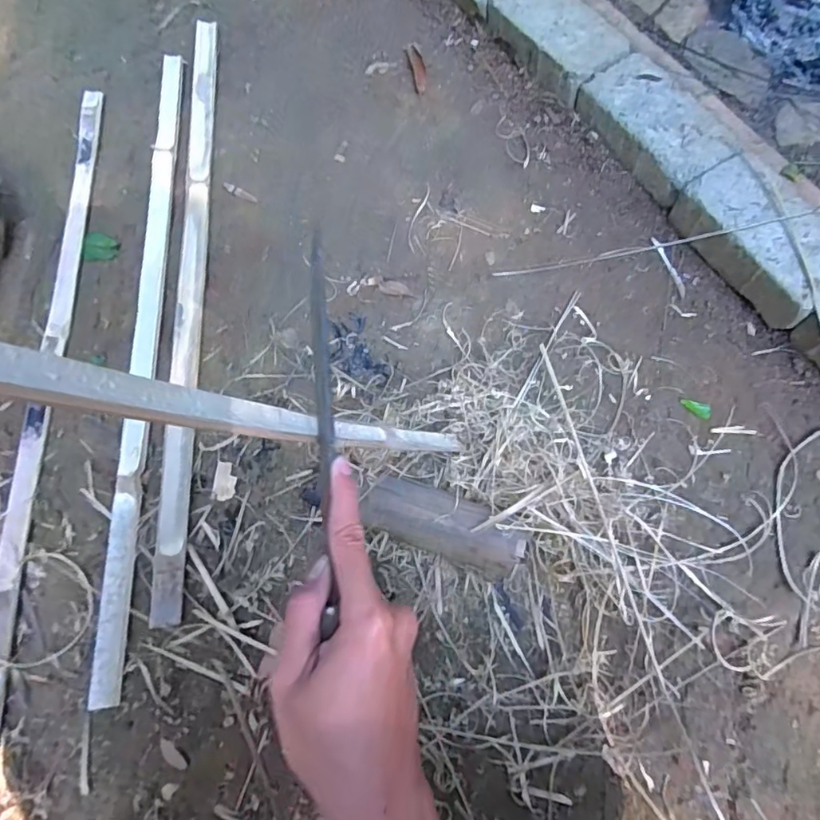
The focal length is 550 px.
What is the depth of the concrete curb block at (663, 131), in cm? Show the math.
Endpoints: (603, 70), (698, 176)
True size ≈ 19.3 cm
Size in the image = √((698 - 603)² + (176 - 70)²) = 142 px
Distance = focal length · true size / size in the image = 550 · 19.3 / 142 = 74.8 cm
